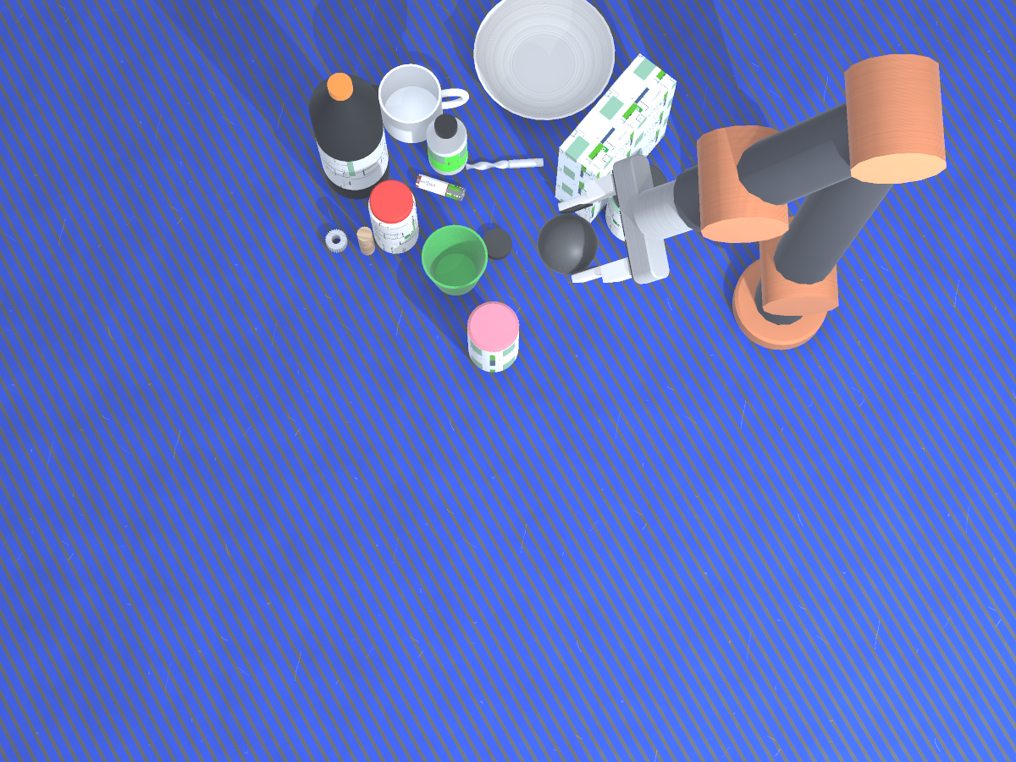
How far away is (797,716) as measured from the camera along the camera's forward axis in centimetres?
259.7

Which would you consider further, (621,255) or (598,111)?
(621,255)

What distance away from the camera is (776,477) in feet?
8.74

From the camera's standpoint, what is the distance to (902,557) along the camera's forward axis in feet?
8.67

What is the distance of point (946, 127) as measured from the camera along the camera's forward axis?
9.101 feet

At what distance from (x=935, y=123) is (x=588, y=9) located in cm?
87.7

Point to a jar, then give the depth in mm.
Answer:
[394, 216], 2591 mm

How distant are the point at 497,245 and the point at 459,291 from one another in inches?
3.61

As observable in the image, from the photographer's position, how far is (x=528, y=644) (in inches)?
102.98

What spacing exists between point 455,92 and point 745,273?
45.3cm

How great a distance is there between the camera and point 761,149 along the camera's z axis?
2.13 metres

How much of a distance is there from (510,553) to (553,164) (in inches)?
20.93

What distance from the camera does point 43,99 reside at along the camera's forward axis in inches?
109.32

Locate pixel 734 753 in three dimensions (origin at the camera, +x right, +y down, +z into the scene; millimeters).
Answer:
(287, 472, 2586)

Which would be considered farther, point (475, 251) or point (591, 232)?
point (475, 251)

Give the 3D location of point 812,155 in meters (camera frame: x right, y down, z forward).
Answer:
(0.308, -0.229, 2.070)

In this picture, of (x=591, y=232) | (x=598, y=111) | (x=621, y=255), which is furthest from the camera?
(x=621, y=255)

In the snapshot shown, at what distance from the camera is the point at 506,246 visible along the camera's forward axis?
2.72 metres
